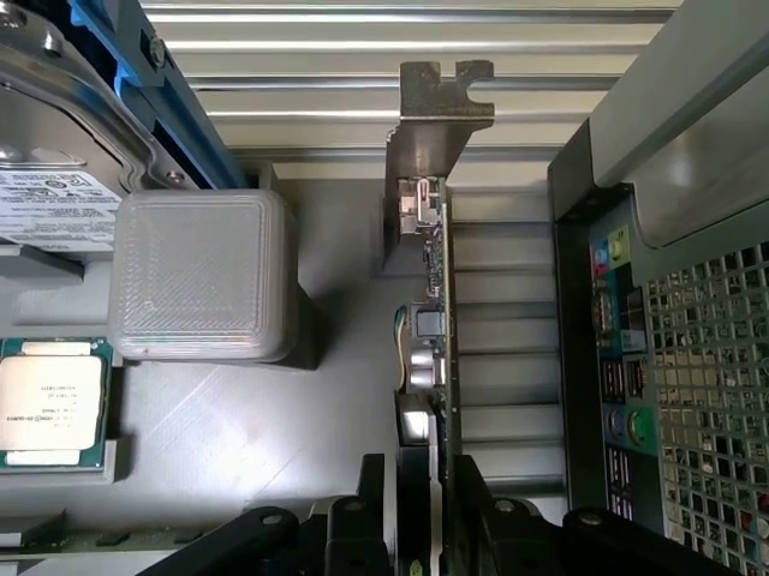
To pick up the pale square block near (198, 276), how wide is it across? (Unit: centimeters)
3.0 cm.
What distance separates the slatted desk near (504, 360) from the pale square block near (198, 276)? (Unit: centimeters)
17.1 cm.
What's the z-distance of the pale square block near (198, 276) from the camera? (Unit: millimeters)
74 mm.
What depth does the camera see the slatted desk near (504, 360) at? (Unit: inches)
8.6 in.
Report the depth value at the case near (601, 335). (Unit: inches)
7.8 in.
